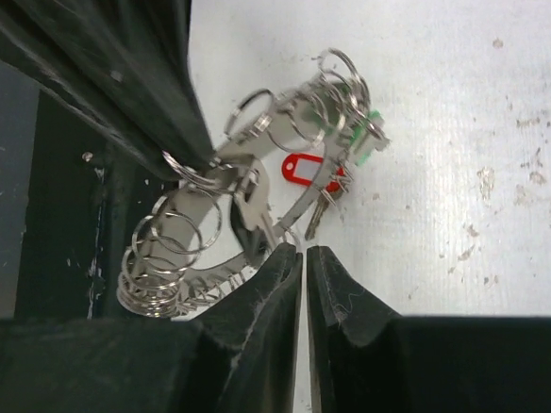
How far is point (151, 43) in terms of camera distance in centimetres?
11.6

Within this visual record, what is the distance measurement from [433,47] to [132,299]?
26.1cm

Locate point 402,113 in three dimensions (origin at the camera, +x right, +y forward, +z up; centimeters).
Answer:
(9.1, 28.7, 6.7)

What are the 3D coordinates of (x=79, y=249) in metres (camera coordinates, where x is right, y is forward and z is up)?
(-0.155, 0.340, -0.034)

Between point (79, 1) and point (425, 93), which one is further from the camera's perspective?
point (425, 93)

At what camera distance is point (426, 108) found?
0.28 metres

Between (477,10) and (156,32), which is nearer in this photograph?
(156,32)

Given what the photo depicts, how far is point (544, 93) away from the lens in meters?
0.26

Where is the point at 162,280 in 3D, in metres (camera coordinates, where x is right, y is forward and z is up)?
(-0.041, 0.155, -0.027)

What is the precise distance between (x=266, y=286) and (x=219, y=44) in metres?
0.28

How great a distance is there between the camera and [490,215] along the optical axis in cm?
26.1

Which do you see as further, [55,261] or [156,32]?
[55,261]

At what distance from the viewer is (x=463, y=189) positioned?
0.880ft

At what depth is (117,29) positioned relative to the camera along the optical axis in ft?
0.33

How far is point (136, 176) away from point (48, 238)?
9.0cm

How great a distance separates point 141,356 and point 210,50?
0.34m

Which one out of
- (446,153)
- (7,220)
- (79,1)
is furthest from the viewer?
(7,220)

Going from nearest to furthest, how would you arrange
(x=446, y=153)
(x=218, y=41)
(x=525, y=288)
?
(x=525, y=288), (x=446, y=153), (x=218, y=41)

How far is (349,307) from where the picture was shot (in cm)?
8.7

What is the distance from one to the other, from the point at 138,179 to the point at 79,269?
0.09 metres

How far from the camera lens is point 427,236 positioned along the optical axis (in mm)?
270

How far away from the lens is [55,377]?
1.28 inches

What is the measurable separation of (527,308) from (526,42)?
0.18m
